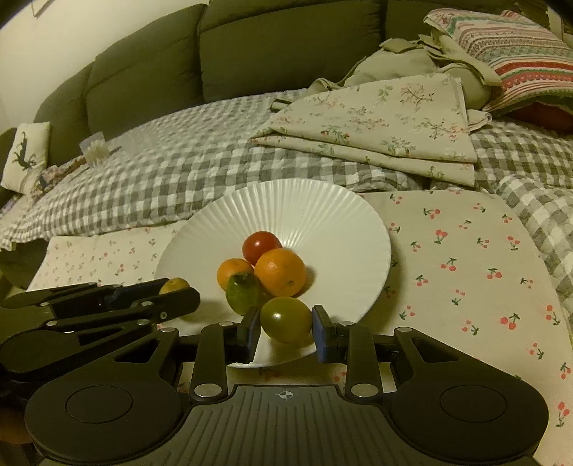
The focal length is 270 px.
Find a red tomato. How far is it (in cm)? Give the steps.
Location: (261, 241)
Endpoints: (243, 255), (274, 235)
Span in the image = sqrt((274 - 243)^2 + (255 - 235)^2) = 37 px
True span ≈ 3.4 cm
Depth = focal length * true span / span in the image = 270 * 3.4 / 37 = 24.8 cm
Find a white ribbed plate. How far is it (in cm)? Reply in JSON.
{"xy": [341, 238], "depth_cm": 24.1}
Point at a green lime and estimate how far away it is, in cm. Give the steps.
Location: (285, 317)
Endpoints: (286, 296), (286, 343)
Span in the image = 343 - 296 = 47 px
True span ≈ 2.4 cm
Depth = focal length * true span / span in the image = 270 * 2.4 / 47 = 13.8 cm
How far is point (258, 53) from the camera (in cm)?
61.9
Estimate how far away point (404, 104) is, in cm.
34.8
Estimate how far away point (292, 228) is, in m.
0.276
